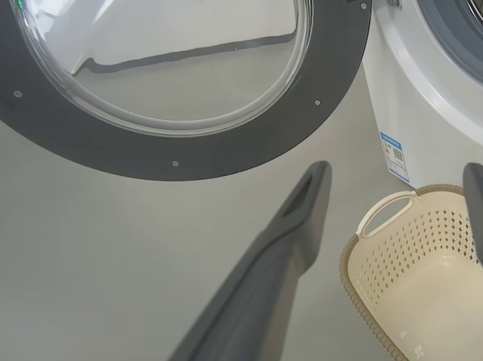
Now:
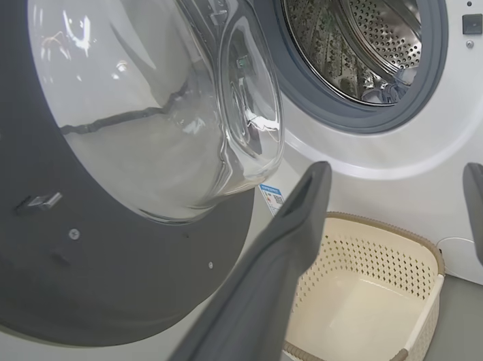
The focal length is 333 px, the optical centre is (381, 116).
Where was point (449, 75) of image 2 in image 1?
out of view
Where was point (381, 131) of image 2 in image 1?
out of view
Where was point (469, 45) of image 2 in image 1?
out of view
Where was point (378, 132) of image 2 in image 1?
out of view
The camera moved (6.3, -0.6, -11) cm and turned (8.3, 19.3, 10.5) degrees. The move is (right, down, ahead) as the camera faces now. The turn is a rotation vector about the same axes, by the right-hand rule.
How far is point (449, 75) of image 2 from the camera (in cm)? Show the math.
In image 1: out of view, so can't triangulate
Depth by eye: about 40.6 cm
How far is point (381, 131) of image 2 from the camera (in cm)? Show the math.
In image 1: out of view, so can't triangulate
Depth by eye: about 50.6 cm
